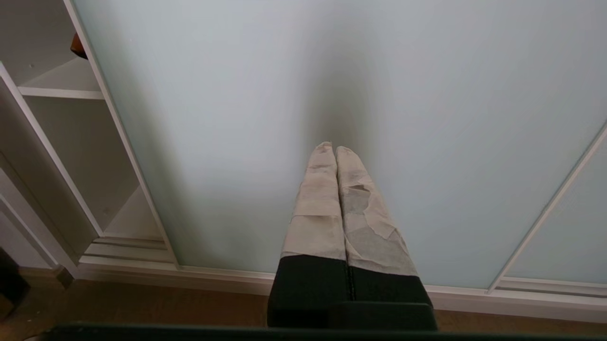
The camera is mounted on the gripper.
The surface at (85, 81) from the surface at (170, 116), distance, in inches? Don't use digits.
eleven inches
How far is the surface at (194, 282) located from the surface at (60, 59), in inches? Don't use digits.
twenty-five inches
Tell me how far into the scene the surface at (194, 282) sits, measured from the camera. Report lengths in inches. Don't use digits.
thirty-four inches
